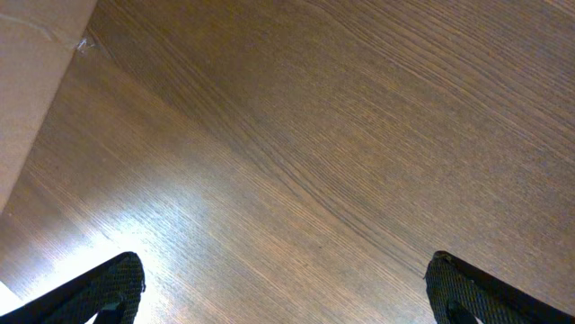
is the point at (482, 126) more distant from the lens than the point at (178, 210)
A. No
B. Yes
A. No
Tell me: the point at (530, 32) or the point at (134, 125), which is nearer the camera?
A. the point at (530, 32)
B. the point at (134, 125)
A. the point at (530, 32)
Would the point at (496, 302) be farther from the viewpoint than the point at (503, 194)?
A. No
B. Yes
A. No
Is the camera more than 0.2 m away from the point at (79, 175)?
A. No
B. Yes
B. Yes
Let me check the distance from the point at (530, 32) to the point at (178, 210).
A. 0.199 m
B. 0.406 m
B. 0.406 m
